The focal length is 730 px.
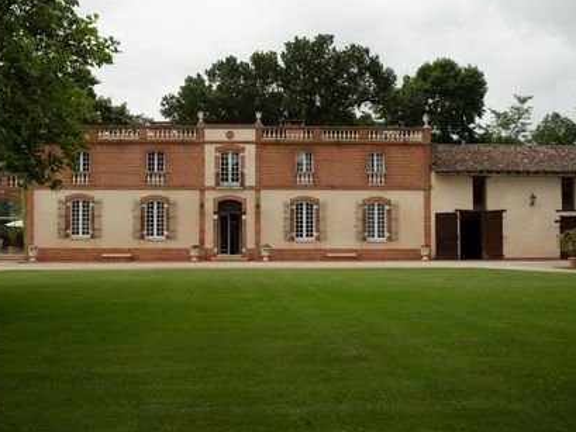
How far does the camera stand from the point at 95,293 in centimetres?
1492

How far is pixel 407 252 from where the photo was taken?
34.4m

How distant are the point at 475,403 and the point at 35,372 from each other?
13.1 feet

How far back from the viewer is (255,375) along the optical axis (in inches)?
270

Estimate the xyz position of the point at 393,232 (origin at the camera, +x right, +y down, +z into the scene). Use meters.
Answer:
(4.87, 0.77, 34.31)

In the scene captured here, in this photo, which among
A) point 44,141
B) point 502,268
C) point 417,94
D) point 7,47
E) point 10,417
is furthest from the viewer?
point 417,94

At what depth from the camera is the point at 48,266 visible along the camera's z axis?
27936 mm

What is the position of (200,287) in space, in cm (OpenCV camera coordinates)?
(-198, 162, 1638)

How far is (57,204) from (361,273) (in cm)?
1670

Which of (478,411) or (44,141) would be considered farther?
(44,141)

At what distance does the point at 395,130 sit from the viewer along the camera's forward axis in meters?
34.6

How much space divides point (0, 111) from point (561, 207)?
3017 cm

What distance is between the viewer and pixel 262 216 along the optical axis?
111 feet

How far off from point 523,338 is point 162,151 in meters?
25.9

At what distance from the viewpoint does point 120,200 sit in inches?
1297

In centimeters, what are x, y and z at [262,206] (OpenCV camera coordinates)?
(-119, -46, 3377)

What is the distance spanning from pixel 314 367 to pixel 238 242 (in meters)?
27.1

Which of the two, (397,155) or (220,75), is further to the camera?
(220,75)

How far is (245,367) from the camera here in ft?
23.4

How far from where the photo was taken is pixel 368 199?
3425 cm

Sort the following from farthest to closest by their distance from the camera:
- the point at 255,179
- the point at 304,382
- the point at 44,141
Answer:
the point at 255,179 → the point at 44,141 → the point at 304,382

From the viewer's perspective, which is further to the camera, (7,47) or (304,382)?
(7,47)

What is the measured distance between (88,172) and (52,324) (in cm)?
2374
